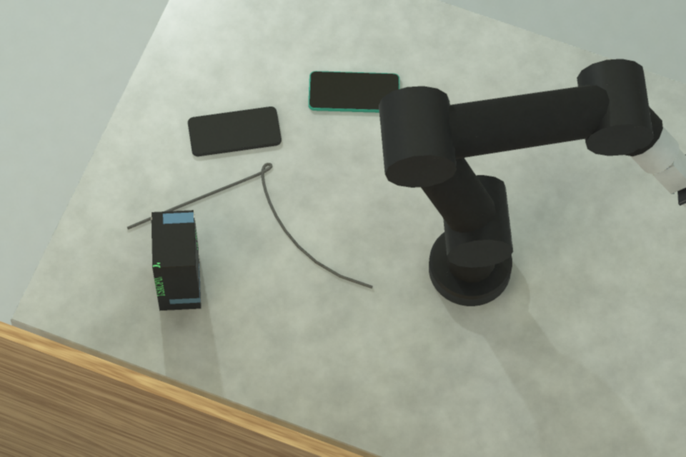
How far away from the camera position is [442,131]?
9.987 ft

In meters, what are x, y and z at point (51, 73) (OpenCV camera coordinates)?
(-0.580, -0.310, 4.438)

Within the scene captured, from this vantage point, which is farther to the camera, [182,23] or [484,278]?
[182,23]

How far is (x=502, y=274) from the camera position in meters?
3.463

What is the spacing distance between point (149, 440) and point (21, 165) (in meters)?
1.346

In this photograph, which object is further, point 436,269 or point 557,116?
point 436,269

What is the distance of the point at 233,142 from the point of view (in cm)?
358.8

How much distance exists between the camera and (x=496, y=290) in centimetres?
345.4

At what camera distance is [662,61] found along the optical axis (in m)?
4.461

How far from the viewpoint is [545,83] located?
3648mm

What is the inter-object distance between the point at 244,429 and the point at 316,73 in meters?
0.890

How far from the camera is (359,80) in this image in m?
3.639

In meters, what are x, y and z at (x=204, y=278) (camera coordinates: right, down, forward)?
(-0.217, 0.079, 3.494)

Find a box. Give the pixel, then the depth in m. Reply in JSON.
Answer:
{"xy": [176, 260], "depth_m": 3.328}

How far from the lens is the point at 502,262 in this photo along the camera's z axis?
136.69 inches

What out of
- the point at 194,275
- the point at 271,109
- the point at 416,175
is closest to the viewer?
the point at 416,175

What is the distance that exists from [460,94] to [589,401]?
1.858ft

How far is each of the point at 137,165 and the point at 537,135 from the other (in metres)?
0.748
